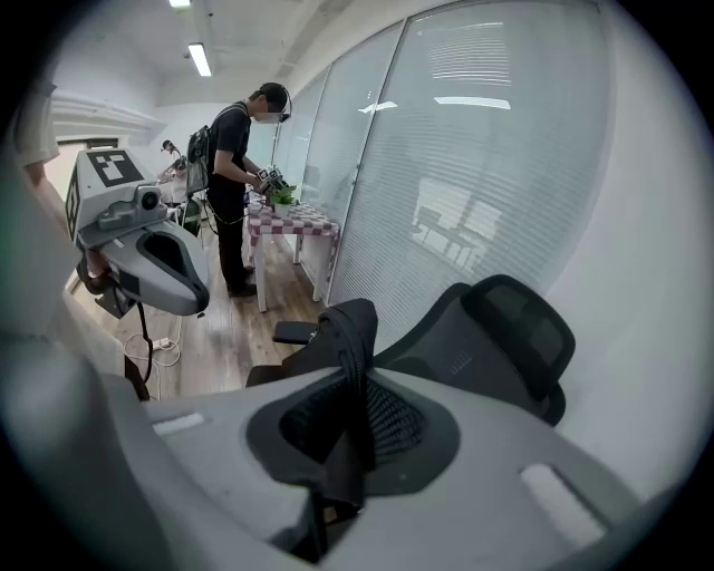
How much distance separates the camera from the checked cloth seen at 292,224?
[a] 101 cm [b] 715 cm [c] 194 cm [d] 372 cm
Answer: a
How much distance separates the camera from pixel 378,347?
[a] 59 cm [b] 101 cm
Answer: b
How much distance separates the camera from pixel 267,238?
[a] 134 cm [b] 229 cm
Answer: b
How much distance separates the camera from pixel 416,233?
[a] 71 cm [b] 114 cm
Answer: a
How much distance separates the camera from pixel 293,290?
[a] 80 cm [b] 159 cm
Answer: b
How much distance separates the camera from pixel 500,368?
[a] 147 cm [b] 36 cm [c] 18 cm [d] 72 cm
Answer: b
